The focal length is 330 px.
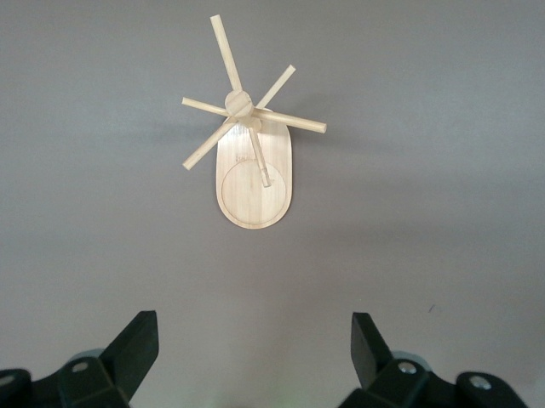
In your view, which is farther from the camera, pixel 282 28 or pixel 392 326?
pixel 392 326

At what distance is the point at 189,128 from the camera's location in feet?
1.938

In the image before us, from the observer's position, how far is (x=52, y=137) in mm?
590

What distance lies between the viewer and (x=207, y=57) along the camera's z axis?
570 millimetres

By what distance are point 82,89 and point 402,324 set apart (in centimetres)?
74.9

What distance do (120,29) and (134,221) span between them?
0.337 m

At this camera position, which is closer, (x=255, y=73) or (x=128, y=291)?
(x=255, y=73)

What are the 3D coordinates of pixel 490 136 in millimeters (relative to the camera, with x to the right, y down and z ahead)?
(394, -131, 600)

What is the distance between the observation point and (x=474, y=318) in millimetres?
662

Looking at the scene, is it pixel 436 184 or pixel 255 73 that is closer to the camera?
pixel 255 73

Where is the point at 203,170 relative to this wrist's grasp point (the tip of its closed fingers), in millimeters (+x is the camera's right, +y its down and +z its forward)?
(-120, -131, 440)

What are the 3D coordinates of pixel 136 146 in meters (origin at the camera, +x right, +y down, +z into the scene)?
(-0.251, -0.111, 0.595)

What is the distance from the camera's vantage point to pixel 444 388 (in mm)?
102

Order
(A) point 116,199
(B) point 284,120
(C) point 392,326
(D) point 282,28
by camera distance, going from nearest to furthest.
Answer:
(B) point 284,120 < (D) point 282,28 < (A) point 116,199 < (C) point 392,326

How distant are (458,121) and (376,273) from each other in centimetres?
31.8

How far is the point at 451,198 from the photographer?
0.618 meters

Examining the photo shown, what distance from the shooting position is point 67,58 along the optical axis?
0.567 m

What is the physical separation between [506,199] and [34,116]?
0.880 meters

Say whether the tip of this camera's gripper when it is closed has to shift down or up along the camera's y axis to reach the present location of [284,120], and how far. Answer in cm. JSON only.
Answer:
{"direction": "up", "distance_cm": 15.9}

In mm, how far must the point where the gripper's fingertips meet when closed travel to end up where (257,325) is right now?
527

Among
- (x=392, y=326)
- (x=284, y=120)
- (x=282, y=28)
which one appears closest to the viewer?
(x=284, y=120)

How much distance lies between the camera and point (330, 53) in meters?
0.571

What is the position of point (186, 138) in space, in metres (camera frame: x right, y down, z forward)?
(-0.161, -0.124, 0.594)

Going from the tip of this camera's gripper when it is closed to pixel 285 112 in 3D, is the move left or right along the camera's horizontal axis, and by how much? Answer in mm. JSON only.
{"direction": "right", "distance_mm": 29}

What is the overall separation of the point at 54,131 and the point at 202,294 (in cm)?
40.4

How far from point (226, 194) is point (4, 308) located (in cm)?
49.9

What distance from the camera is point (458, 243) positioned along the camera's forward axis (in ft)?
2.079
